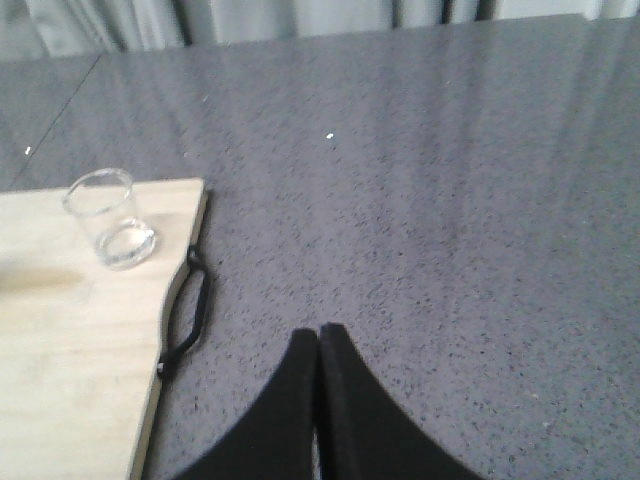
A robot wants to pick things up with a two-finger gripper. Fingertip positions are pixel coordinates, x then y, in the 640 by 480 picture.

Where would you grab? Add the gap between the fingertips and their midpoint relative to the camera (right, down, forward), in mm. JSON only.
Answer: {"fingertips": [[64, 239], [155, 199]], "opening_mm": 71, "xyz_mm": [-163, -8, 378]}

